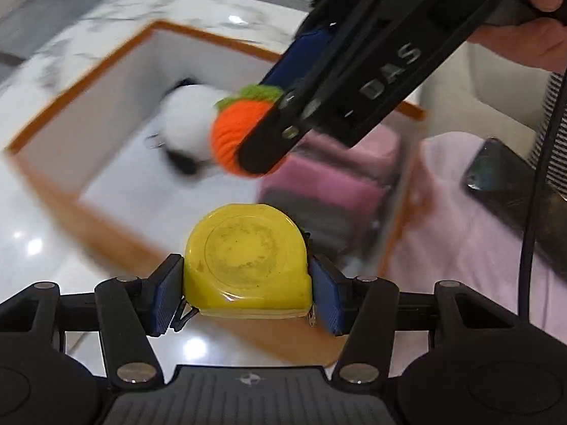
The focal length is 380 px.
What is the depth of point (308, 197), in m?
0.288
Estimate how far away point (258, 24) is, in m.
0.568
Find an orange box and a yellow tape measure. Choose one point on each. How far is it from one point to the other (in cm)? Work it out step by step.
Orange box: pixel (86, 117), depth ~ 35.0 cm
Yellow tape measure: pixel (246, 263), depth ~ 13.4 cm
Difference across the image ~ 18.3 cm
Depth difference = 35.0 - 13.4 = 21.6 cm
Distance = sqrt(difference across the image**2 + depth difference**2) = sqrt(18.3**2 + 21.6**2) = 28.3 cm
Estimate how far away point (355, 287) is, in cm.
10.6
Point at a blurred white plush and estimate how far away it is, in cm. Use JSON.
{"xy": [187, 115], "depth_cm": 35.4}
